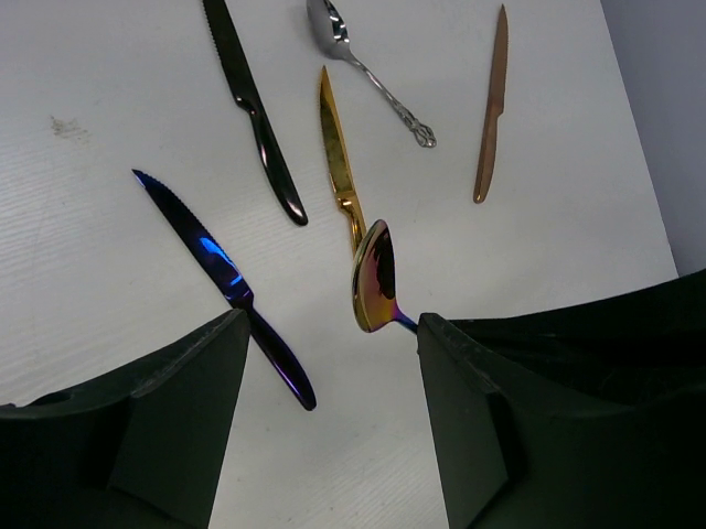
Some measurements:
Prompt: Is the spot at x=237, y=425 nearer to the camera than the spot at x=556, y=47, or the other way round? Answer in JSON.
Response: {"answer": "spot at x=237, y=425"}

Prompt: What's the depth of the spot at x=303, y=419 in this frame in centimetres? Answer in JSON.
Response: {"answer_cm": 33.3}

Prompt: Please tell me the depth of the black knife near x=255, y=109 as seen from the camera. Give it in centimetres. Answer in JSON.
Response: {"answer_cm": 31.8}

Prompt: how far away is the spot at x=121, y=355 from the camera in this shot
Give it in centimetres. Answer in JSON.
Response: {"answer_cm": 27.7}

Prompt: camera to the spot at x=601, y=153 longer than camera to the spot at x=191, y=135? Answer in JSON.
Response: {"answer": true}

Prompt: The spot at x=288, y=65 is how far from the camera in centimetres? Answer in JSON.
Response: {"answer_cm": 33.5}

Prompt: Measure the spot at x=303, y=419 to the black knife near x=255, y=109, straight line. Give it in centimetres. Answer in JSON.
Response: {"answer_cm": 23.7}

